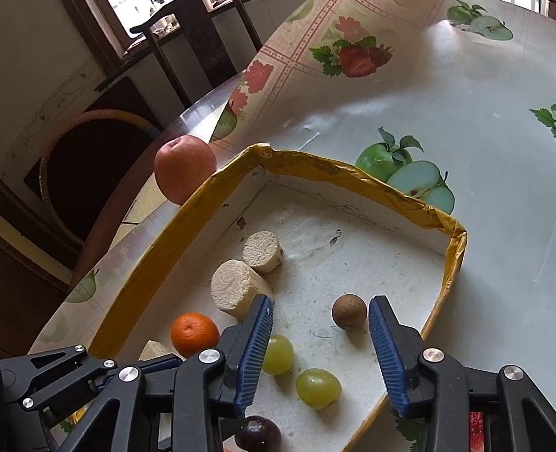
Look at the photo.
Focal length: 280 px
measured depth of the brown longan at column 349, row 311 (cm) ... 15.6
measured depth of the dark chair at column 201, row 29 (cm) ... 86.4
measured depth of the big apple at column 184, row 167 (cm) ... 26.6
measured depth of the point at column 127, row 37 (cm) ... 87.9
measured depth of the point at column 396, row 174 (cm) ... 20.7
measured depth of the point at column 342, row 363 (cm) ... 15.6
